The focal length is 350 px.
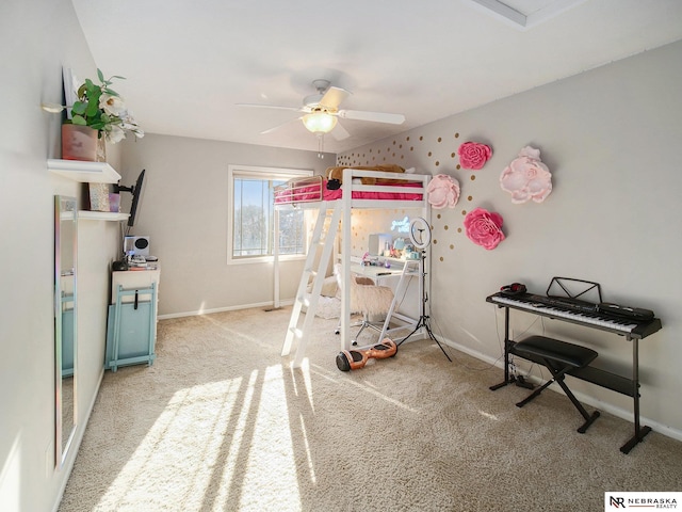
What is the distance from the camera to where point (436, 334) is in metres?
3.87

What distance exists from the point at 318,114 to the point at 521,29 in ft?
4.64

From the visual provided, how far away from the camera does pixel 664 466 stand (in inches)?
76.5

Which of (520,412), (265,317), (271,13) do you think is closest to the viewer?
(271,13)

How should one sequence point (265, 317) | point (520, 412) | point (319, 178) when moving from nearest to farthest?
point (520, 412) → point (319, 178) → point (265, 317)

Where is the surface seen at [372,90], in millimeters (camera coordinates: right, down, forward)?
(261, -1374, 2889)

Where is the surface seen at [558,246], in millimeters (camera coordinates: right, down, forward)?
(1713, -71, 2738)

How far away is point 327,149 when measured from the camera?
5.41 m

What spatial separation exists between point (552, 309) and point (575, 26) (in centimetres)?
174

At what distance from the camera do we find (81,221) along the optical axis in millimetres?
2051

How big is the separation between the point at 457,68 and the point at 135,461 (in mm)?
3236

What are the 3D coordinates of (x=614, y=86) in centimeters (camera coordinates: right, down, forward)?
(187, -116, 239)

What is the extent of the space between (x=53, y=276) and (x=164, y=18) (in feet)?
4.81

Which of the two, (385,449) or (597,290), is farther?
(597,290)

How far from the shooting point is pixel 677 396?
7.19 feet

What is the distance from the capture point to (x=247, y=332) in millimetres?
4125

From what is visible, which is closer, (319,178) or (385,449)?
(385,449)

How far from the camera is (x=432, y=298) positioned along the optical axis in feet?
12.7

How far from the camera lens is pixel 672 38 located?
82.6 inches

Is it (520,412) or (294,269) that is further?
(294,269)

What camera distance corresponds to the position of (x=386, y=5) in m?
1.77

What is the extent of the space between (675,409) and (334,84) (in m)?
3.22

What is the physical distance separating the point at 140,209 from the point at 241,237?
139 cm
